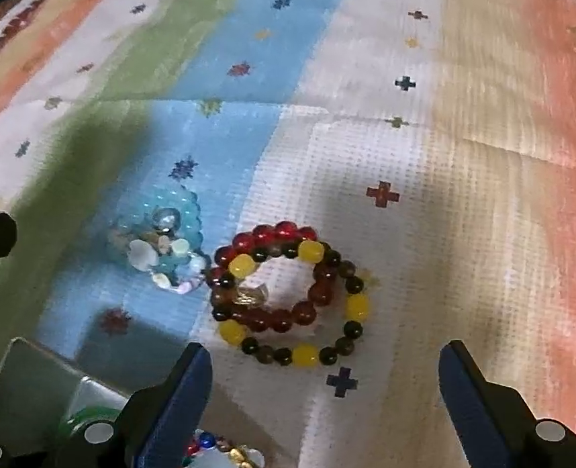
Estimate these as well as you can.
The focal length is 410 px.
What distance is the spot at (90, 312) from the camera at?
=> It's 9.5 in away.
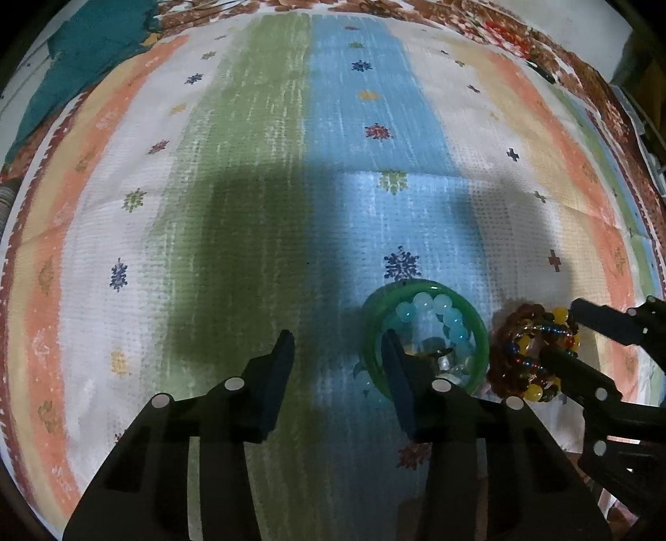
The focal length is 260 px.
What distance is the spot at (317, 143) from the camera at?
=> It's 6.7 in away.
